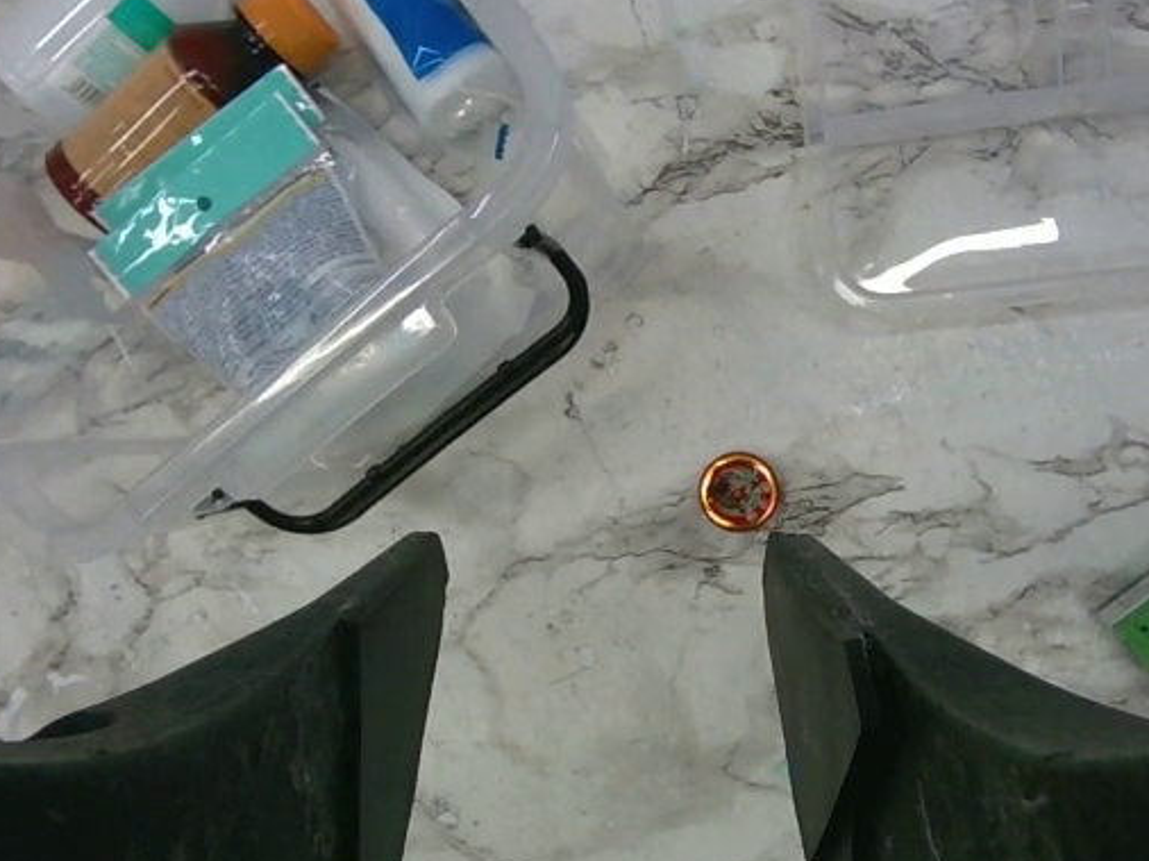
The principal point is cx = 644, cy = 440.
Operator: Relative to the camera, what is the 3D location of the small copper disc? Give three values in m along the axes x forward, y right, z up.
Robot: (0.285, 0.030, -0.017)
